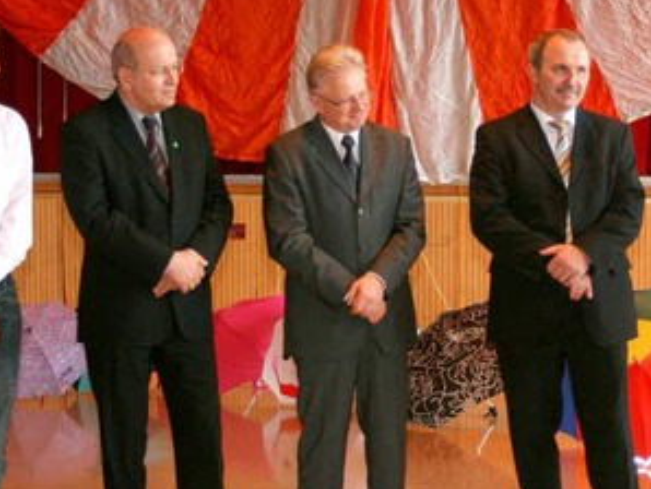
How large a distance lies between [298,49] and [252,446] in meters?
1.68

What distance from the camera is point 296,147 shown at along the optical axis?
4930mm

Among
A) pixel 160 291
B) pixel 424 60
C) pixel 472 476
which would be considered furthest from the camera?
pixel 424 60

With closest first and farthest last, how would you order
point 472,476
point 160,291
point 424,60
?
point 160,291
point 472,476
point 424,60

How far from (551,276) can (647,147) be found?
3.68m

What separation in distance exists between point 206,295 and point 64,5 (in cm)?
316

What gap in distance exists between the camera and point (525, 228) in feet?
16.0

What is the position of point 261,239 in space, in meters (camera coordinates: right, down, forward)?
(-0.29, -0.02, 8.51)

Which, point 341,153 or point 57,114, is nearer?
point 341,153

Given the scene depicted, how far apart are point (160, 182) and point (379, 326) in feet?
2.19

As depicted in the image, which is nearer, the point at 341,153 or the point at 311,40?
the point at 341,153

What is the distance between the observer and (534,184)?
193 inches

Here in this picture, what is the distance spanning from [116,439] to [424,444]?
2.47 m

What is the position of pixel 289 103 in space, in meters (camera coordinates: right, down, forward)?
(-0.15, -0.57, 7.77)

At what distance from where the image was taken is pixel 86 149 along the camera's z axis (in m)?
4.80

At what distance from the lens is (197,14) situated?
305 inches

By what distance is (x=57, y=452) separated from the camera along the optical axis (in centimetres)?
688

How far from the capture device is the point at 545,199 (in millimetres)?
4904

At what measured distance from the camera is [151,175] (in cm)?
483

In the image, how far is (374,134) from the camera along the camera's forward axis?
4.97m

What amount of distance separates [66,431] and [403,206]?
280cm

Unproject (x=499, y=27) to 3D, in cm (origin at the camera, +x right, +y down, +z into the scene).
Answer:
(69, -86, 752)

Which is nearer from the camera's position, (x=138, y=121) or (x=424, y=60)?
(x=138, y=121)
